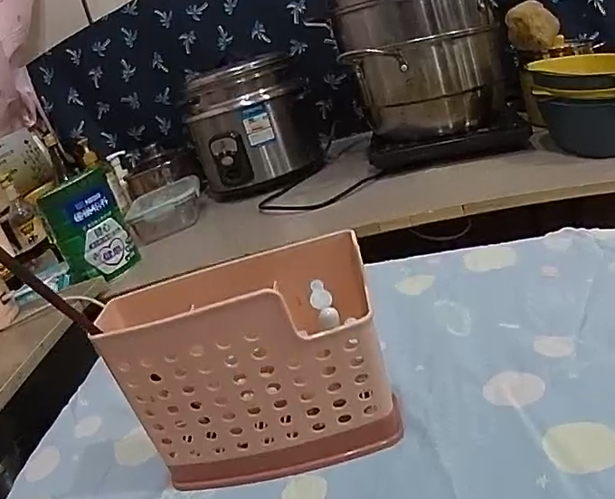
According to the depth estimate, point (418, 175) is 910 millimetres from the camera.
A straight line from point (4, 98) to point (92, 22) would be 286 millimetres long.
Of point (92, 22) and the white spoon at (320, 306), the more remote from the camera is point (92, 22).
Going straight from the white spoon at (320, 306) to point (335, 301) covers 11 millimetres.
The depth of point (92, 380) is 626 millimetres.
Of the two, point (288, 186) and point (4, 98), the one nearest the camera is point (288, 186).
